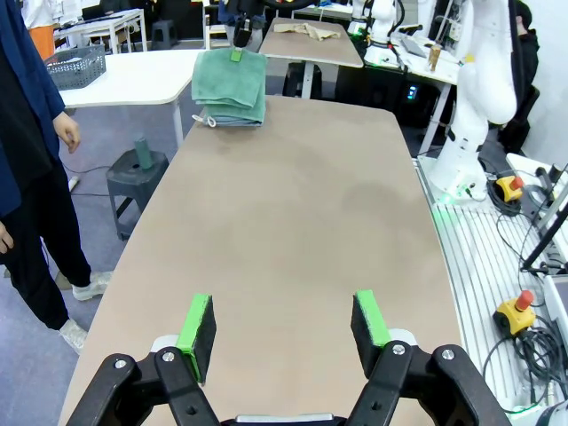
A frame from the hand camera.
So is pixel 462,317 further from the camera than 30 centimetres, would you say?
Yes
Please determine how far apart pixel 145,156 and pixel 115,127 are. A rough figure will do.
Approximately 146 centimetres
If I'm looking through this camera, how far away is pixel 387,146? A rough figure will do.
Approximately 83 centimetres
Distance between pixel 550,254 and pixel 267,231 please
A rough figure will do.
Approximately 91 centimetres
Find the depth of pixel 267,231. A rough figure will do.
Approximately 59 centimetres
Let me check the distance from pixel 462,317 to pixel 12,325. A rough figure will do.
Approximately 194 centimetres
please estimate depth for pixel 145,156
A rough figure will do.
Approximately 141 centimetres
